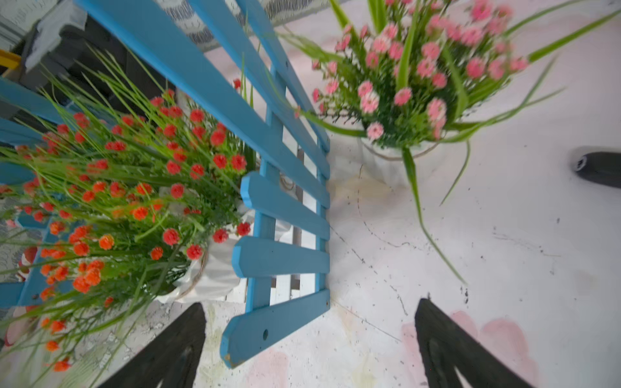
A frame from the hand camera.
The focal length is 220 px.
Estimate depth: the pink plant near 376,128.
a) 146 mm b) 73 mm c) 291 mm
a) 146 mm
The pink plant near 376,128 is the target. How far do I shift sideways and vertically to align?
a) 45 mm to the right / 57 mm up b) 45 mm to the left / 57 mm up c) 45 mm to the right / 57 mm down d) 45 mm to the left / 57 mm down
a) 45 mm to the right / 57 mm up
